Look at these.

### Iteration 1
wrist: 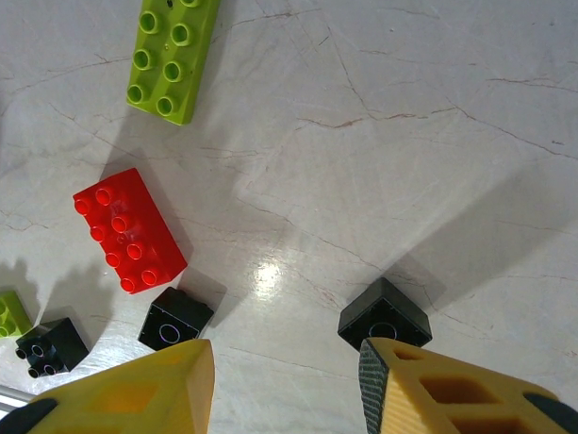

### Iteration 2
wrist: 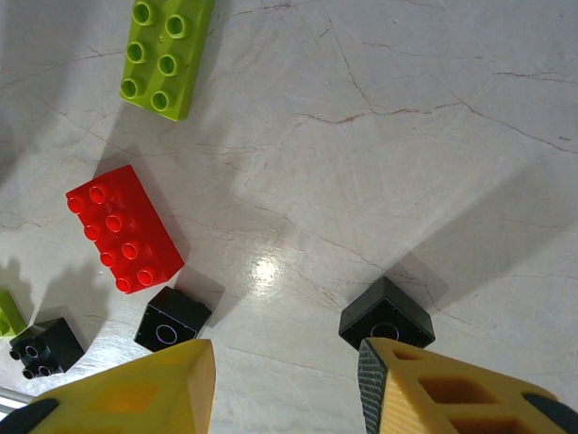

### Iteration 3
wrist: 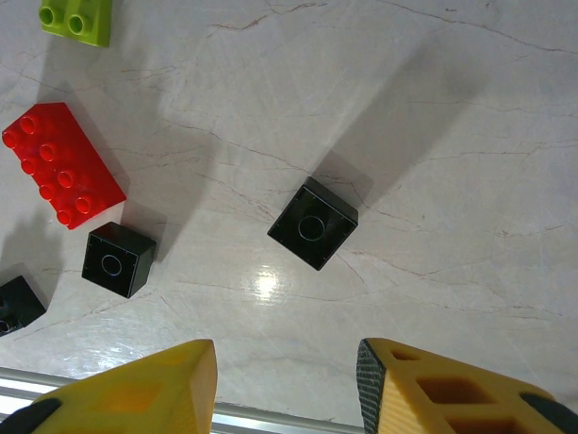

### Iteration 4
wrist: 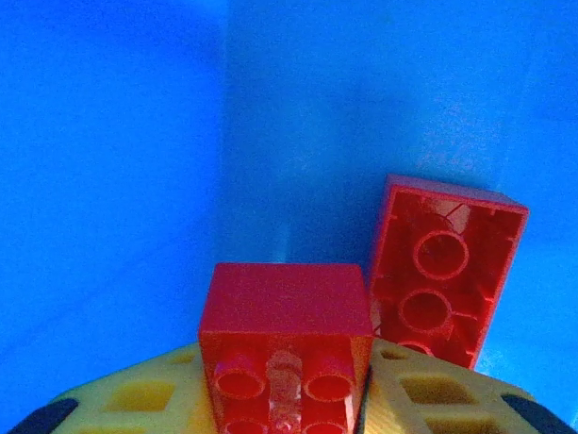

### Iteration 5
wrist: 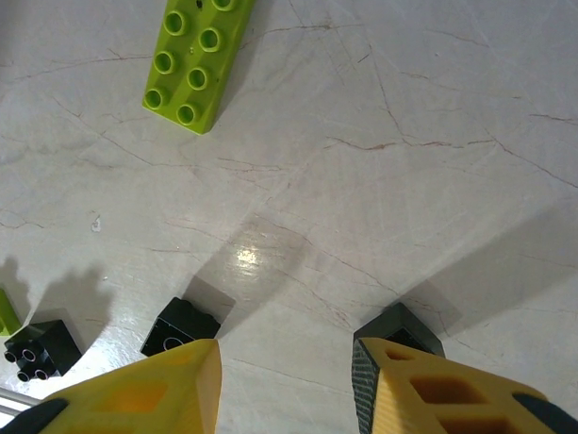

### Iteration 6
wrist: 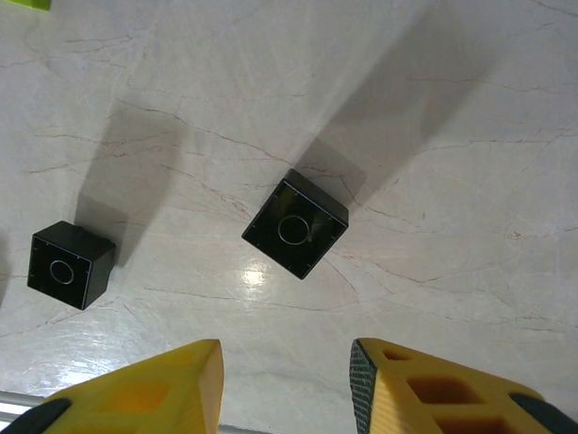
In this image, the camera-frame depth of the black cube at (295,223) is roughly 6 inches.
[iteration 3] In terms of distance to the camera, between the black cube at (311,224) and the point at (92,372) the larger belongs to the point at (92,372).
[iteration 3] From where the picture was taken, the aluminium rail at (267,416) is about 10 inches away.
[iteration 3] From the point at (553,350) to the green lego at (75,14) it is 12 inches.
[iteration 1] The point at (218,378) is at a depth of 10 inches.
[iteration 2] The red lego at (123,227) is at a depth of 7 inches.
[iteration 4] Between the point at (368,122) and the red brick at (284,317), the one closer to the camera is the red brick at (284,317).
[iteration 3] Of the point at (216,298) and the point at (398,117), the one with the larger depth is the point at (216,298).
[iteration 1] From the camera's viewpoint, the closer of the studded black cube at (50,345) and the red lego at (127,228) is the red lego.
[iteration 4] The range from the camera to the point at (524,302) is 5 inches.
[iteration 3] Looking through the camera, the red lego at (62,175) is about 8 inches away.
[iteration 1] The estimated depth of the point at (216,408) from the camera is 10 inches.
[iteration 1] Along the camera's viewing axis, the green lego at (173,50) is 7 inches out.
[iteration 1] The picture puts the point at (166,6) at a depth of 6 inches.
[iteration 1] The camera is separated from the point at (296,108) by 7 inches.
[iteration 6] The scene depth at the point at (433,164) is 6 inches.
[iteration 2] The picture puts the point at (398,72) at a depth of 6 inches.
